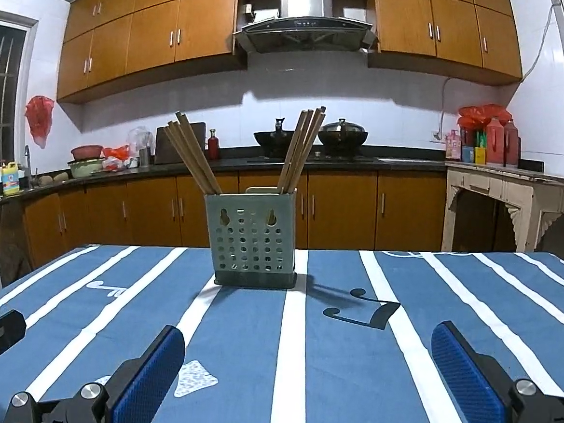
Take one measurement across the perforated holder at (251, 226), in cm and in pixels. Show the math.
Physical size ≈ 13.1 cm
Opposite edges: (209, 238), (295, 237)
Size in pixels = √((295 − 209)² + (238 − 237)²) = 86 px
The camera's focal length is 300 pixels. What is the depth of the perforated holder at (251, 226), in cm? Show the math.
Depth = focal length × physical size ÷ size in pixels = 300 × 13.1 ÷ 86 = 45.7 cm
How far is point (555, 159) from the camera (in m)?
1.367
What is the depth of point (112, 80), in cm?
161.3
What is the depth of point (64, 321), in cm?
30.4
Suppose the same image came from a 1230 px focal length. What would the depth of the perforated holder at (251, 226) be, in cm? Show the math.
Depth = focal length × physical size ÷ size in pixels = 1230 × 13.1 ÷ 86 = 187.4 cm
